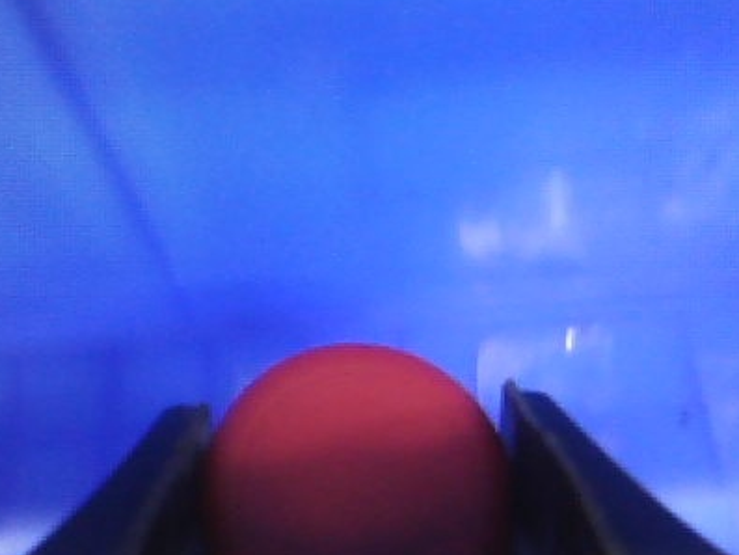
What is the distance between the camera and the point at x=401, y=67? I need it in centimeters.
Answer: The point at x=401, y=67 sits about 13.4 cm away.
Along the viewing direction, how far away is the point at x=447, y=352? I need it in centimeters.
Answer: The depth is 21.7 cm.
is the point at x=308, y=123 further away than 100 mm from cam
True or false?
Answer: true
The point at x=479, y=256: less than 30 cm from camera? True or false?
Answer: true
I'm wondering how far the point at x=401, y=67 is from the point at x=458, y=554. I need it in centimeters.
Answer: roughly 6.8 cm
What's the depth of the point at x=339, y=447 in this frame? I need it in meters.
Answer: Around 0.111 m.
